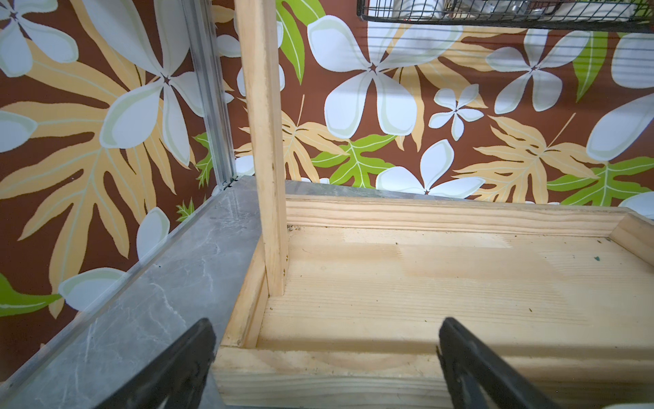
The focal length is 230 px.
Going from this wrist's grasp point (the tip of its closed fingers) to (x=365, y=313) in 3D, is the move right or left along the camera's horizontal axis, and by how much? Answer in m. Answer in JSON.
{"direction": "right", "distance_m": 0.043}

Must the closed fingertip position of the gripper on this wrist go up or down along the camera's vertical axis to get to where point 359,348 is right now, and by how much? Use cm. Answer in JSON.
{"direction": "down", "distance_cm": 8.0}

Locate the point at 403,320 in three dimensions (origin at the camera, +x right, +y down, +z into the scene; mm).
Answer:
(84, 118, 245)

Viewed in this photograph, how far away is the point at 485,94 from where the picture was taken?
42.3 cm

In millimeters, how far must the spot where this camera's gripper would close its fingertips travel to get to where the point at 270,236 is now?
137

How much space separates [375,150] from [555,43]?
32.6 cm

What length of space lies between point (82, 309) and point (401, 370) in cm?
38.1

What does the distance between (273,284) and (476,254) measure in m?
0.290

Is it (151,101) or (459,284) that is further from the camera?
(151,101)

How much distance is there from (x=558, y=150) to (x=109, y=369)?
732 mm

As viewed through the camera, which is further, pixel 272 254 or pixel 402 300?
pixel 402 300

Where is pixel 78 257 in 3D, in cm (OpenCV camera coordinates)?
(-29.8, 6.2, 27.7)

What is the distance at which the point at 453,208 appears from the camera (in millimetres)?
359

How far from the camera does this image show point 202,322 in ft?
0.295

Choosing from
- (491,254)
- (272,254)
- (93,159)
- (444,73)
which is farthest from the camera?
(444,73)

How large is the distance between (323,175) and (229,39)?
31.4cm

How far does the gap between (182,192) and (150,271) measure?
0.190 m

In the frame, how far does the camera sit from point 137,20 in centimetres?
31.7

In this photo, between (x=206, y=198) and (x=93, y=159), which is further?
(x=206, y=198)

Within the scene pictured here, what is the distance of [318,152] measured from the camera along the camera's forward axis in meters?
0.523

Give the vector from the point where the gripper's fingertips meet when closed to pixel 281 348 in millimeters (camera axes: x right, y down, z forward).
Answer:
(-42, 78, 120)

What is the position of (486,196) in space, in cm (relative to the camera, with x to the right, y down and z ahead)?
(36.0, -1.3, 51.3)

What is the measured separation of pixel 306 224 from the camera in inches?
14.54

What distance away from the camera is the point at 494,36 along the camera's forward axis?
15.00 inches

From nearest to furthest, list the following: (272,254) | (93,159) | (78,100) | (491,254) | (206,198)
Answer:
(272,254) < (78,100) < (93,159) < (491,254) < (206,198)

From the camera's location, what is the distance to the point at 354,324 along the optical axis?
23.8 centimetres

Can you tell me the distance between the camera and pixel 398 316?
248 mm
